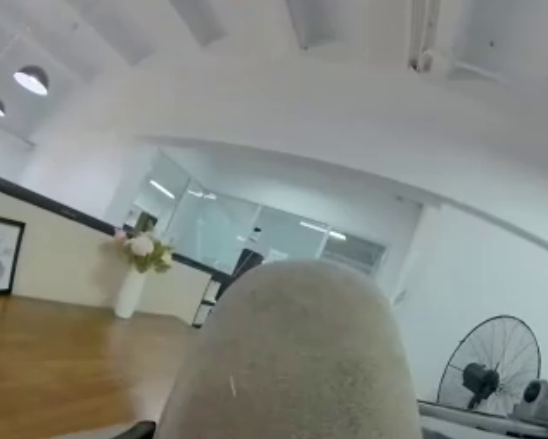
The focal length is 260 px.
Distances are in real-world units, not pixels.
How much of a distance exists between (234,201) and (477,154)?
3643 mm

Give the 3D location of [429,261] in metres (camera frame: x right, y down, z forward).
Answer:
(1.104, 0.253, 1.687)

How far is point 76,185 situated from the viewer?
3409 millimetres

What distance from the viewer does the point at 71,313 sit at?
62.4 centimetres

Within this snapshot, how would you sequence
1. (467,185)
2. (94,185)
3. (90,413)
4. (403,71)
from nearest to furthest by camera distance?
(90,413) → (467,185) → (403,71) → (94,185)

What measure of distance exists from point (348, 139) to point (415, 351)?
1.713 meters

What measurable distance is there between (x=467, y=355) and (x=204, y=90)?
3537 mm

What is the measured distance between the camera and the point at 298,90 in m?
2.580

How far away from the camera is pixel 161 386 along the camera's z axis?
18.39 inches

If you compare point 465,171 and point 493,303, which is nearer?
point 493,303

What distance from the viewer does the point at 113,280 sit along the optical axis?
862 mm

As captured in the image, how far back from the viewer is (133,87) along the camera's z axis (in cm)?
366.9

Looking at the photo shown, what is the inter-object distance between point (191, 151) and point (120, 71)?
6.440 feet

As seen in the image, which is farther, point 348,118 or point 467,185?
point 348,118

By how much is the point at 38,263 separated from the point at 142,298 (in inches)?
17.90

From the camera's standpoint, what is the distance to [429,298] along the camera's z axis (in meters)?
1.573

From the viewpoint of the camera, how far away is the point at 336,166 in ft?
7.084

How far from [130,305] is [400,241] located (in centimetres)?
354.9

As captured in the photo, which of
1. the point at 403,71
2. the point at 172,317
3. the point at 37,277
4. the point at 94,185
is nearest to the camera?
the point at 37,277

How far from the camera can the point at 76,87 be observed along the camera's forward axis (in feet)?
13.673

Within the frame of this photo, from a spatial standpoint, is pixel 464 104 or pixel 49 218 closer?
pixel 49 218

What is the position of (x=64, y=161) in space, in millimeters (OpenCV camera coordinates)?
(-3318, -1122, 3679)

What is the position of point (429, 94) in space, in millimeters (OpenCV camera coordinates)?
(1338, -1170, 2139)
